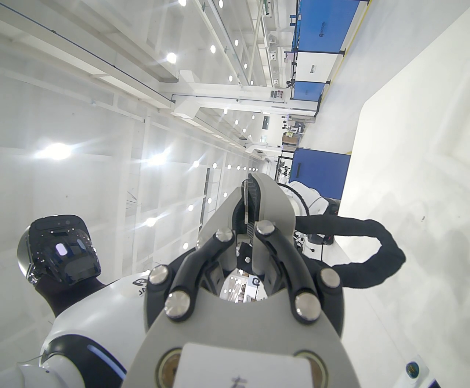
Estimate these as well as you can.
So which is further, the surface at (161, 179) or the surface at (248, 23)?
Of the surface at (161, 179) and the surface at (248, 23), the one sitting further away is the surface at (248, 23).
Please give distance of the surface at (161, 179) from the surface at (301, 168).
The Euclidean distance from the surface at (161, 179) to the surface at (301, 168) measures 10.5 ft.
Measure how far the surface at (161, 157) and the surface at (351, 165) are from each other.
From the surface at (161, 157) to the surface at (351, 165) it is 11.9 ft.
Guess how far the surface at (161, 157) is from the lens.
The distance from the camera to the surface at (161, 157) is 12.3 ft.
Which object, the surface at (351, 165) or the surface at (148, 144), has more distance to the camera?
Of the surface at (351, 165) and the surface at (148, 144), the one sitting further away is the surface at (148, 144).
